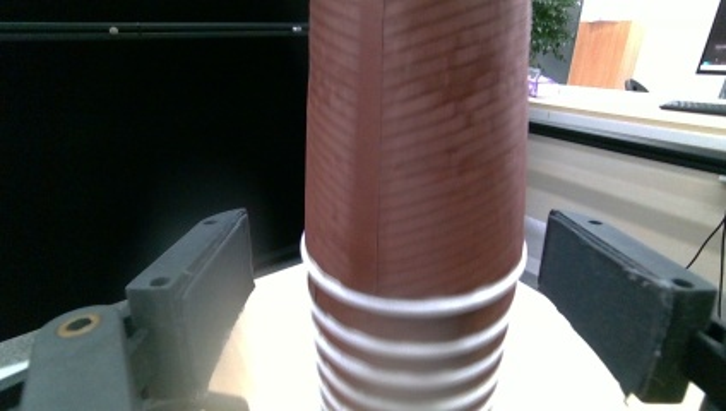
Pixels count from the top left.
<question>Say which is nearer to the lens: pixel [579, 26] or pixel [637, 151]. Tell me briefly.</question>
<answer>The nearer one is pixel [637, 151].</answer>
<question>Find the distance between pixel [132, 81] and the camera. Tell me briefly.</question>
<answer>Estimated at 105 cm.</answer>
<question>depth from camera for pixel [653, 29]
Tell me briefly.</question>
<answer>I'd estimate 350 cm.</answer>
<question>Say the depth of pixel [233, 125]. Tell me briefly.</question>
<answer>It's 124 cm away.</answer>
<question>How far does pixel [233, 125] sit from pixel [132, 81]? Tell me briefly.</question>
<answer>My estimate is 31 cm.</answer>
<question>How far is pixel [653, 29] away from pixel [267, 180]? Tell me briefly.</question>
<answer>That's roughly 407 cm.</answer>
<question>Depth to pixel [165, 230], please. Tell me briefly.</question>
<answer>Estimated at 125 cm.</answer>
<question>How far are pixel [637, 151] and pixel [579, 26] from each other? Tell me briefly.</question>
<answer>About 378 cm, straight-line.</answer>
